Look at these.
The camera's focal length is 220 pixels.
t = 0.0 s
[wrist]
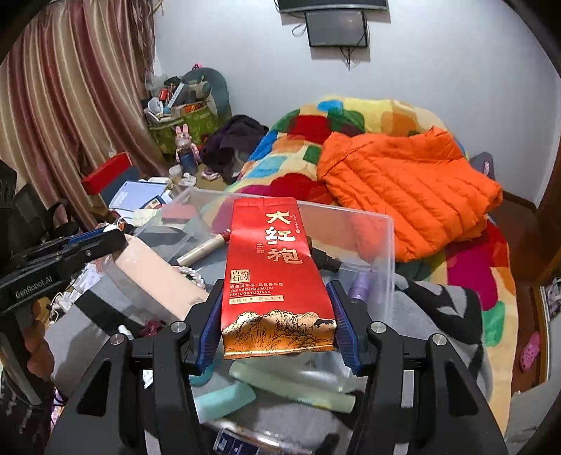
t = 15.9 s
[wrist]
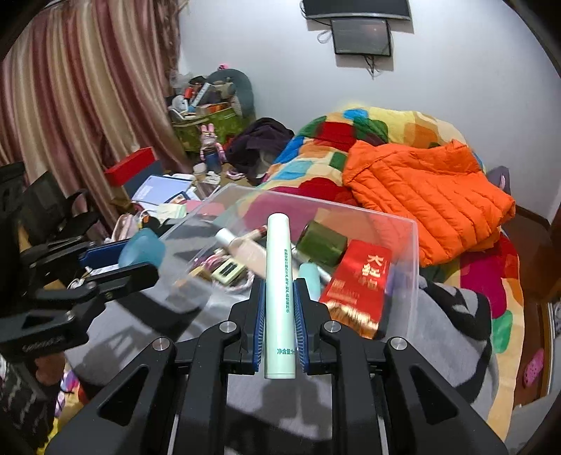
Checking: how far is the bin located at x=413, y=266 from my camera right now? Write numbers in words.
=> Sixteen centimetres
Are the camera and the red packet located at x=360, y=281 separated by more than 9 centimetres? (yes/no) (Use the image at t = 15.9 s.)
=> Yes
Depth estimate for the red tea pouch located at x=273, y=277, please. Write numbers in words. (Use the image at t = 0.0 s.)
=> Eleven centimetres
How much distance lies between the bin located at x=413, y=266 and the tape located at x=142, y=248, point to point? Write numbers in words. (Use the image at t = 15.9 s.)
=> Twenty-two centimetres
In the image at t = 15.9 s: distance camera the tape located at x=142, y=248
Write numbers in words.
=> Thirteen centimetres
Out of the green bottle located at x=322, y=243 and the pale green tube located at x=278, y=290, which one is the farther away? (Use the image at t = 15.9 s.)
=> The green bottle
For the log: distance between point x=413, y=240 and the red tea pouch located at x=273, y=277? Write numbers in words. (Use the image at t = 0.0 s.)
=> Thirty-four centimetres
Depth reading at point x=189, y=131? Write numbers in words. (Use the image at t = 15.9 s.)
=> One hundred sixty-three centimetres
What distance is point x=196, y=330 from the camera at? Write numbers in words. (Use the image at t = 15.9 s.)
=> Twenty-one centimetres
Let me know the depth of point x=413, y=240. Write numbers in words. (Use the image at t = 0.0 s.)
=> Thirty-three centimetres
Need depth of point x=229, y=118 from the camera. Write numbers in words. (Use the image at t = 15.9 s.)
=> One hundred fifty-seven centimetres
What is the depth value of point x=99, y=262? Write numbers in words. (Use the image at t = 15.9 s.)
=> Thirteen centimetres
